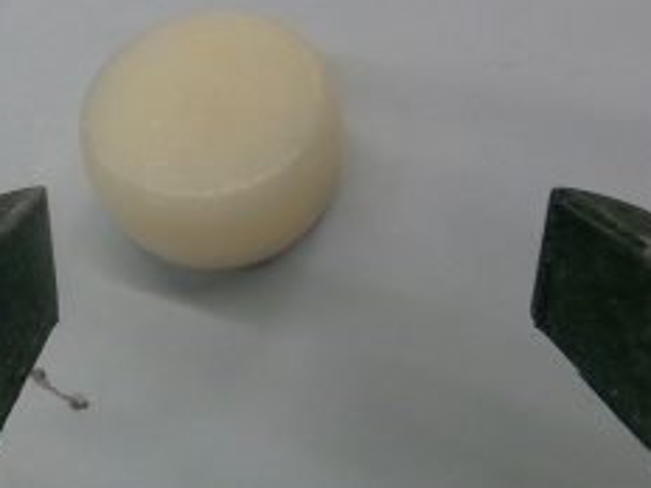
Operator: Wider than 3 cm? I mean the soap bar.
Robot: yep
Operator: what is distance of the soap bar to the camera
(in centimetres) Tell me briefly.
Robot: Somewhere near 14.1 cm.
